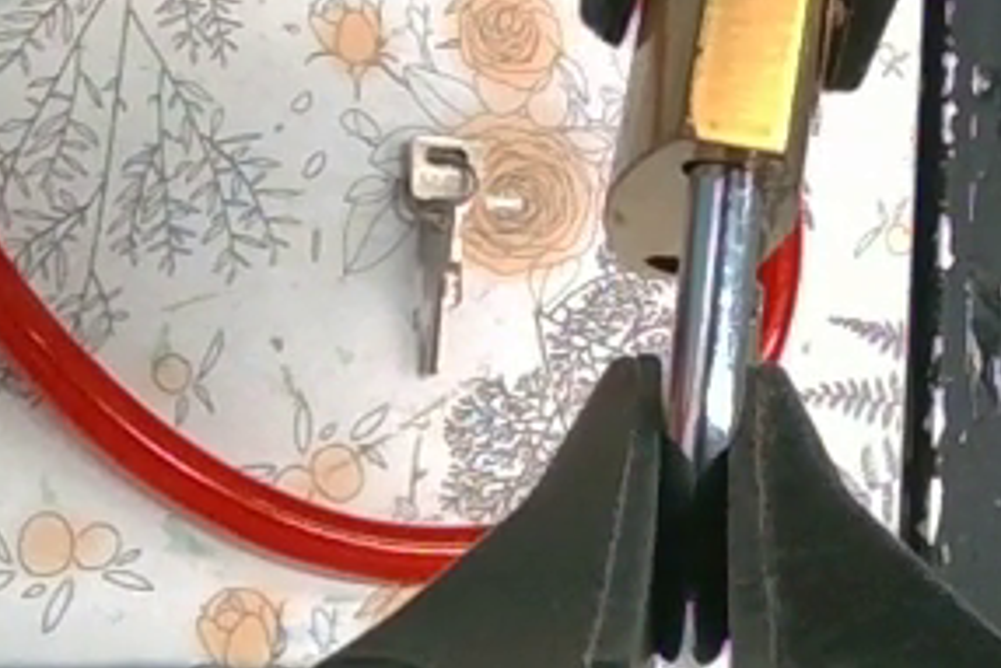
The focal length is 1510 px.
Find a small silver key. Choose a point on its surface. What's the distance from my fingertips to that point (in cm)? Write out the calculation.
Where the fingertips would meet: at (699, 384), depth ≈ 14.9 cm
Small silver key: at (439, 162), depth ≈ 35.9 cm
Ahead = object depth − fingertip depth = 35.9 − 14.9 = 21.0 cm
Right of the fingertips ≈ -6.5 cm
Down from the fingertips ≈ -2.6 cm
Straight-line distance = √(ahead² + right² + down²) = √(21.0² + (-6.5)² + (-2.6)²) = 22.1 cm
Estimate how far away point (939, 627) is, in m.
0.085
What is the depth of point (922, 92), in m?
0.417
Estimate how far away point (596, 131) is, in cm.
37.8
